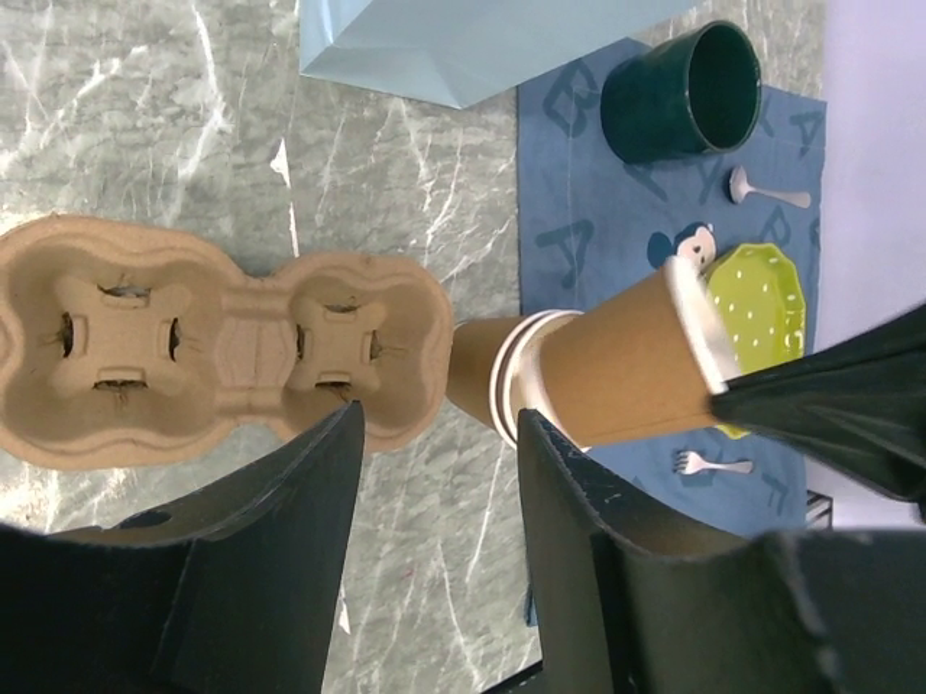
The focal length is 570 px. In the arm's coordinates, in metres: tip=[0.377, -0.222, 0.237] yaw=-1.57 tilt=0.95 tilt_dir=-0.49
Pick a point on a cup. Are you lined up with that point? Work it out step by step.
Cup: pixel (634, 369)
Going straight down, the gripper lands at: (278, 364)
Gap right in the picture ≈ 0.133 m
Gap up in the picture ≈ 0.001 m
Picture right, in the arm's axes = (cos(yaw), sin(yaw)) = (cos(-1.57), sin(-1.57)) = (0.001, -1.000)
Picture up, in the arm's axes = (-sin(yaw), cos(yaw)) = (1.000, 0.001)
Move = gap right · picture right + gap up · picture up = 0.133 · (0.001, -1.000) + 0.001 · (1.000, 0.001) = (0.001, -0.133) m
Goal = tip + move = (0.377, -0.222) + (0.001, -0.133) = (0.378, -0.355) m
Distance to move = √(0.001² + (-0.133)²) = 0.133 m
Lined up (within 0.02 m)? 0.133 ≥ 0.02, so no
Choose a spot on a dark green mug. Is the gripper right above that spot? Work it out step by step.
Dark green mug: pixel (683, 100)
Going straight down, the gripper lands at: (278, 364)
Gap right in the picture ≈ 0.266 m
Gap up in the picture ≈ 0.171 m
Picture right, in the arm's axes = (cos(yaw), sin(yaw)) = (cos(-1.57), sin(-1.57)) = (0.001, -1.000)
Picture up, in the arm's axes = (-sin(yaw), cos(yaw)) = (1.000, 0.001)
Move = gap right · picture right + gap up · picture up = 0.266 · (0.001, -1.000) + 0.171 · (1.000, 0.001) = (0.171, -0.266) m
Goal = tip + move = (0.377, -0.222) + (0.171, -0.266) = (0.548, -0.488) m
Distance to move = √(0.171² + (-0.266)²) = 0.316 m
Lined up (within 0.02 m)? 0.316 ≥ 0.02, so no
